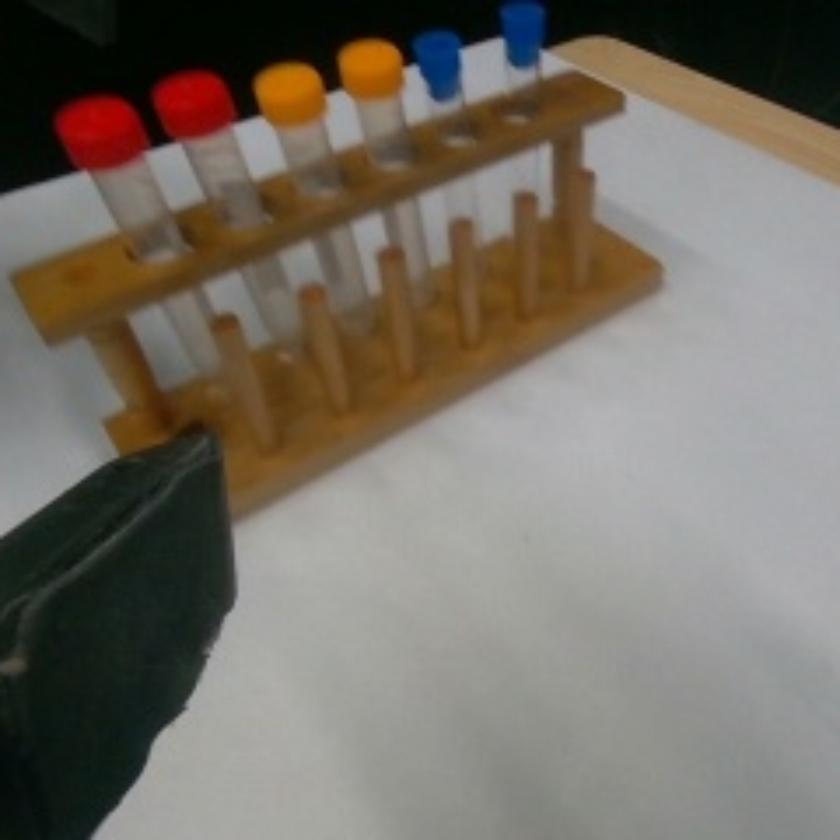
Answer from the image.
If the orange cap located at (292,82) were knocked directly away from the blue cap located at (523,54), would it slide toward the left or right edge of the picture?
left
In the image, which direction should the blue cap located at (523,54) be nudged to increase its distance from the orange cap located at (292,82), right or left?
right
